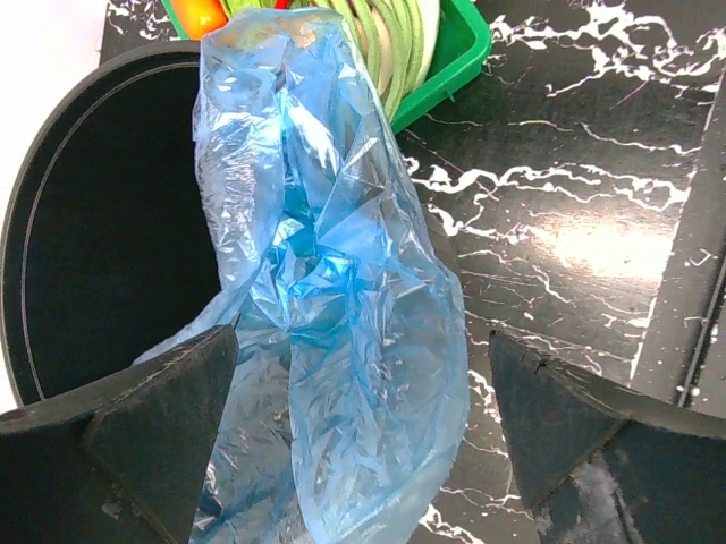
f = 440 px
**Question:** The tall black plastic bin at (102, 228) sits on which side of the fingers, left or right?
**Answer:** left

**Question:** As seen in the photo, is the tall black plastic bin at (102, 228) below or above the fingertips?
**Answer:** above

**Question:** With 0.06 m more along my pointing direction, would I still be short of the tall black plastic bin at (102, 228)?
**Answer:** yep

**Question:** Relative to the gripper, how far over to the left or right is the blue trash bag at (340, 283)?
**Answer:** 0.007 m left

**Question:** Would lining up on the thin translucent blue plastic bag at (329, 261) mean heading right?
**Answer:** nope

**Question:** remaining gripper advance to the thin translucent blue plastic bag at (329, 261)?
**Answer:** about 0.031 m

